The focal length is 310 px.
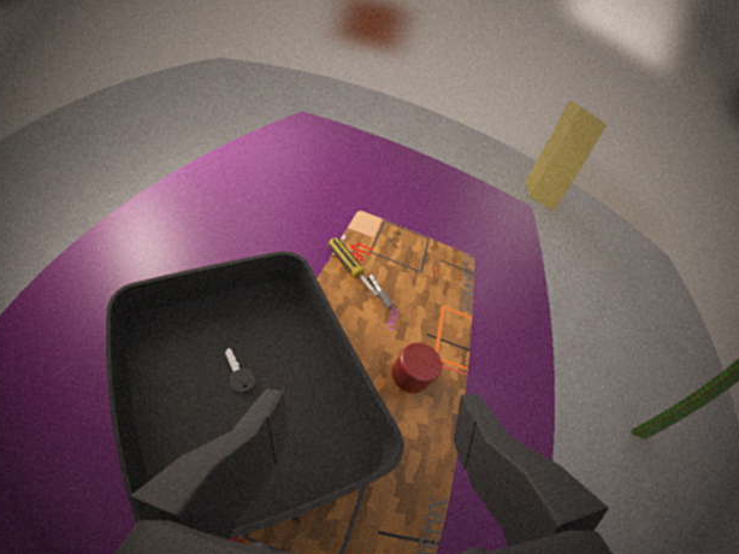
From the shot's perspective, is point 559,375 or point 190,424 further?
point 559,375

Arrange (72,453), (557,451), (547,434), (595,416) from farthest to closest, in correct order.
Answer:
(595,416)
(557,451)
(547,434)
(72,453)

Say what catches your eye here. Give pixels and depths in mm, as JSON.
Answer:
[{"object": "tray", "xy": [267, 340], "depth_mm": 317}, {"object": "screwdriver", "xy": [349, 263], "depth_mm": 410}, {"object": "plug", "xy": [382, 293], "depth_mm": 397}, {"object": "cylinder", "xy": [417, 367], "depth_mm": 304}, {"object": "key", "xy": [240, 376], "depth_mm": 277}]

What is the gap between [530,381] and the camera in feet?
1.21

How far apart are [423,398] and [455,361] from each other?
0.234ft

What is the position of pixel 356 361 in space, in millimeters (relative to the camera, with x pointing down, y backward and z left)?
(79, -279, 12)

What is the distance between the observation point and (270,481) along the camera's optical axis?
22.0 centimetres

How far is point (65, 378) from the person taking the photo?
204 mm

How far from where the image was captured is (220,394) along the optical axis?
26.1cm

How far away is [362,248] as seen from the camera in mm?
463

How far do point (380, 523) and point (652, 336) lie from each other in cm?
274.6

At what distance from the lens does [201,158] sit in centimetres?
53.7

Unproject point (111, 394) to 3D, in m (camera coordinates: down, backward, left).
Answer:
(0.101, -0.184, 0.224)

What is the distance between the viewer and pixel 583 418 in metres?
1.07

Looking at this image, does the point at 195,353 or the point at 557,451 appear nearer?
the point at 195,353

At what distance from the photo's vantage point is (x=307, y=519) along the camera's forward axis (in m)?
0.21

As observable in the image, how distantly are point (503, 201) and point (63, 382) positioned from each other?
0.93 meters

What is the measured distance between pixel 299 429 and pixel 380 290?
20.5 centimetres
